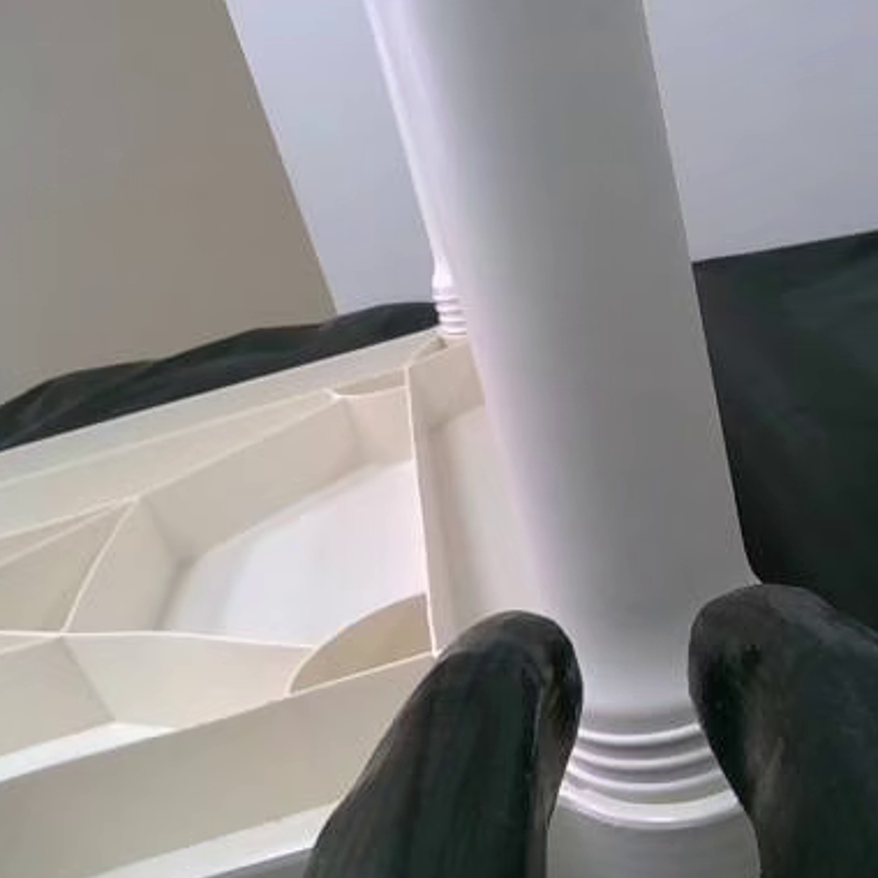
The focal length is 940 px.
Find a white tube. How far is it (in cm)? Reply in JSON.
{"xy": [537, 137], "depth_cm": 11.8}
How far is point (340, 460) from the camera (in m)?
0.37
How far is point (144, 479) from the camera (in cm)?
35.2
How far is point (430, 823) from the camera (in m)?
0.06
